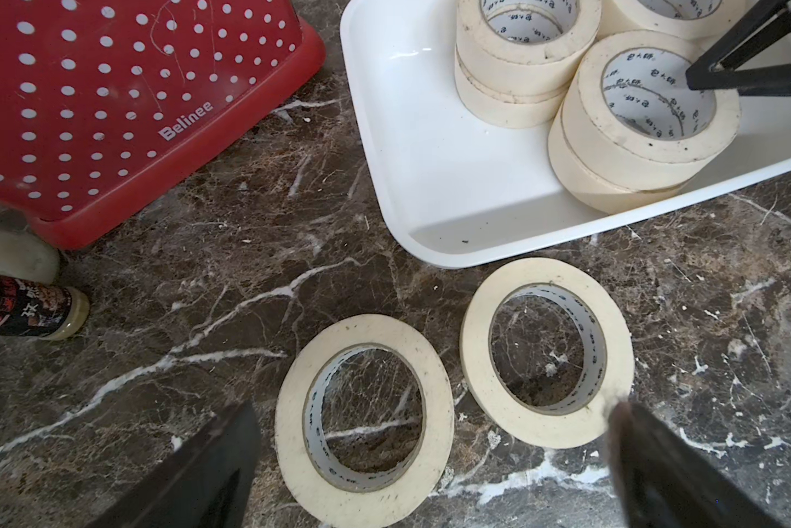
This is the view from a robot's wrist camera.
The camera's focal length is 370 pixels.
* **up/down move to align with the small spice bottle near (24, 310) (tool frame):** 80 mm down
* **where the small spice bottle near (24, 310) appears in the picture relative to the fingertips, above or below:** above
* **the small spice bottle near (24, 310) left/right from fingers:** 279 mm to the left
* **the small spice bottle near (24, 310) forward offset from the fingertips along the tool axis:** 133 mm
